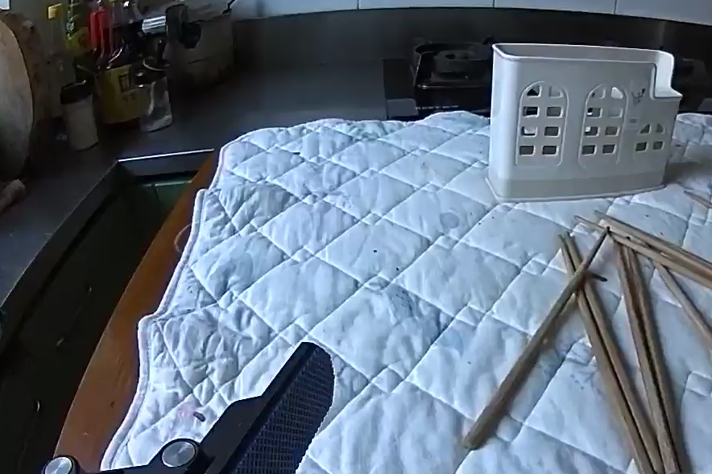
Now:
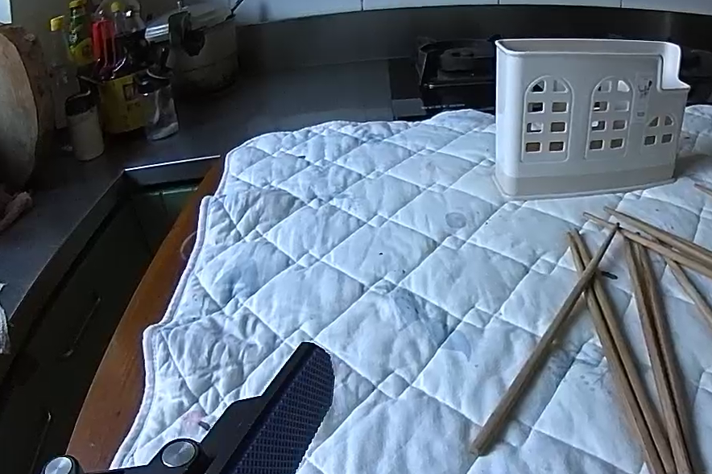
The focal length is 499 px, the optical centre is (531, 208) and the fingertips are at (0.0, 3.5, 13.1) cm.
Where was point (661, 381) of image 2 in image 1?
[649, 381]
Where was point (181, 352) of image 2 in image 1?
[176, 344]
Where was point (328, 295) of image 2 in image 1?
[322, 291]
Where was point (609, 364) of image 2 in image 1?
[598, 363]
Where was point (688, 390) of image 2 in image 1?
[675, 391]
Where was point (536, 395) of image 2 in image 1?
[528, 392]
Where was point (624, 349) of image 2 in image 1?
[613, 350]
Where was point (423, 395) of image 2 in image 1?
[416, 390]
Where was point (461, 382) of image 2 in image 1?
[454, 378]
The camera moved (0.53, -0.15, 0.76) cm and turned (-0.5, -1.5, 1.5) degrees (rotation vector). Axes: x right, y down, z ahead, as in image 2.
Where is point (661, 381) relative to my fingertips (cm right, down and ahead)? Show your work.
Same point in image 1: (649, 381)
Lens distortion: too large to triangulate
Depth by eye ≈ 27.4 cm
Right of the camera ≈ 7.7 cm
Down from the camera ≈ 10.2 cm
Offset = (right, down, depth) − fingertips = (7.7, 10.2, 27.4) − (0.0, 3.5, 13.1) = (7.7, 6.7, 14.3) cm
Between the fingers? no
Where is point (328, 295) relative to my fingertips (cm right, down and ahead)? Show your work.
Same point in image 1: (322, 291)
Lens distortion: large, but it mostly cancels out here
Corrected for the turn = (322, 291) rotated by (0.5, 1.5, -1.5) degrees = (340, 291)
Parallax in x = 340 − 328 = 12 px
Pixels from centre = 340 − 531 = -191 px
Depth = (focal length × move right − pixels from centre × move ahead) / parallax = (499 × 0.53 − (-191) × 0.76) / 12 = (264.47 − (-145.16)) / 12 = 409.63 / 12 = 34.1 cm
Right of the camera ≈ -14.9 cm
Down from the camera ≈ 6.4 cm
Offset = (right, down, depth) − fingertips = (-14.9, 6.4, 34.1) − (0.0, 3.5, 13.1) = (-14.9, 2.9, 21.0) cm
Between the fingers? no
